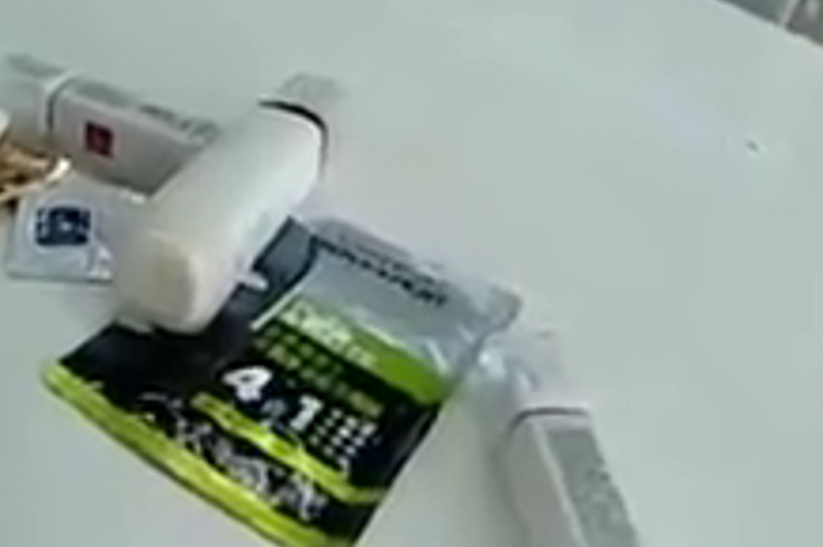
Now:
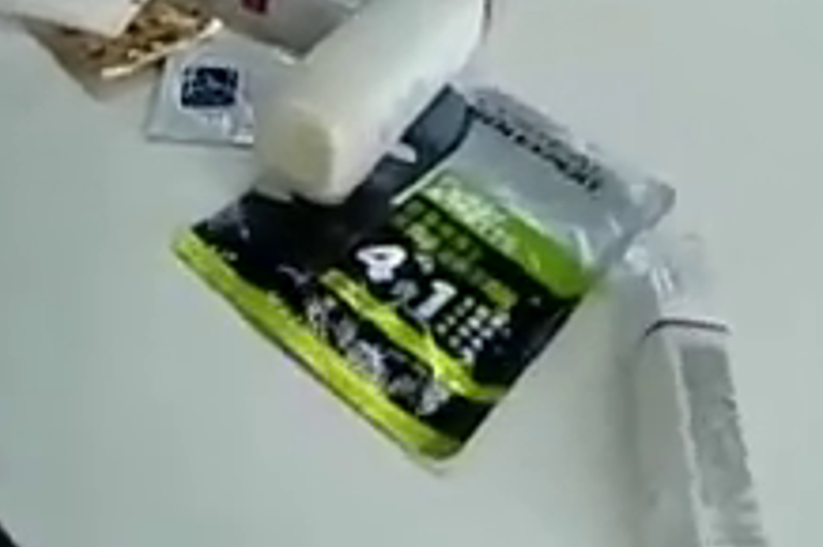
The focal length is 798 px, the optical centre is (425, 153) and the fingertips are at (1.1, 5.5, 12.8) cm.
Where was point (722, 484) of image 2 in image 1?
out of view
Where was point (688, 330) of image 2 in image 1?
[553, 416]
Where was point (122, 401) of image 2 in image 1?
[8, 528]
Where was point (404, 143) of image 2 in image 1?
[255, 273]
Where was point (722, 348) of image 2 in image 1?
[589, 429]
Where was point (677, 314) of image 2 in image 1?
[541, 404]
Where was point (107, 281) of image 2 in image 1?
out of view
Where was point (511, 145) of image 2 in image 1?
[357, 270]
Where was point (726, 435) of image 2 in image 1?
[609, 505]
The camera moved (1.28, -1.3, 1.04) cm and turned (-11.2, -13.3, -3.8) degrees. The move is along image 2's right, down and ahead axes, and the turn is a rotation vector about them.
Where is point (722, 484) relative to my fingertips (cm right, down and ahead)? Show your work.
In image 1: out of view, so can't triangulate
Estimated depth ≈ 19.0 cm
Right of the camera ≈ 8.0 cm
Down from the camera ≈ 8.9 cm
Offset = (right, down, depth) - fingertips = (8.0, 8.9, 19.0) - (1.1, 5.5, 12.8) = (6.9, 3.4, 6.2) cm
Between the fingers? no
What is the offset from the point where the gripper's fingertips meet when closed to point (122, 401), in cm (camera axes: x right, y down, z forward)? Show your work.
In image 1: (8, 528)
Lens distortion: too large to triangulate
Estimated depth ≈ 20.9 cm
Right of the camera ≈ -8.7 cm
Down from the camera ≈ 7.1 cm
Offset = (right, down, depth) - fingertips = (-8.7, 7.1, 20.9) - (1.1, 5.5, 12.8) = (-9.8, 1.6, 8.1) cm
Between the fingers? no
